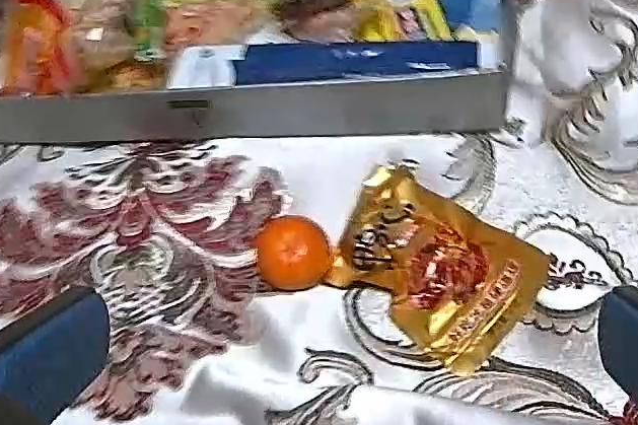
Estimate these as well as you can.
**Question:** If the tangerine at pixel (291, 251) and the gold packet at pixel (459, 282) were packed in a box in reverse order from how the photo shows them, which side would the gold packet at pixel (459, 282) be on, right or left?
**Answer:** Left.

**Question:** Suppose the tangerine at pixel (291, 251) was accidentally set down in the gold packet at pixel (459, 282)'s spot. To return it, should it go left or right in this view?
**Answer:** Left.

